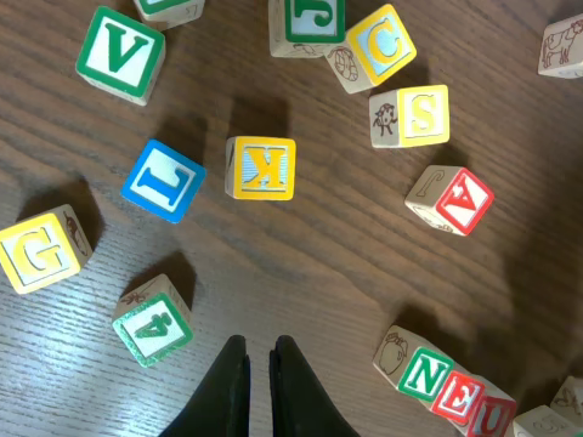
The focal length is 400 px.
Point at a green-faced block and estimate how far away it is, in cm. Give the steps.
Pixel: (430, 365)
Edges: (414, 396), (437, 353)
Size in the image = √((437 - 414)² + (396 - 353)²) = 49 px
Physical size ≈ 2.9 cm
Distance = focal length × physical size / size in the image = 400 × 2.9 / 49 = 23.7 cm
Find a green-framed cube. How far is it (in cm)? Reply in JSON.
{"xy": [306, 20], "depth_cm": 18.4}
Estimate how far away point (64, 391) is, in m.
0.218
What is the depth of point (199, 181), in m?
0.185
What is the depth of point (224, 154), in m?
0.215
